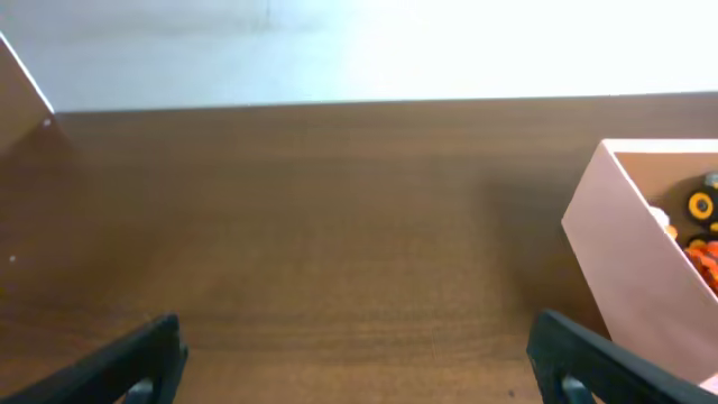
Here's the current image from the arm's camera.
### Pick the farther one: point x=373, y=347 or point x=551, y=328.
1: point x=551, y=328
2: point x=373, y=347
2: point x=373, y=347

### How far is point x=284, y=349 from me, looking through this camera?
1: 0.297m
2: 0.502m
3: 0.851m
1: 0.297m

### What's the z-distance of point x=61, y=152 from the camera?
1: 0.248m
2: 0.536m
2: 0.536m

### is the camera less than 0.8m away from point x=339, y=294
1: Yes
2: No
1: Yes

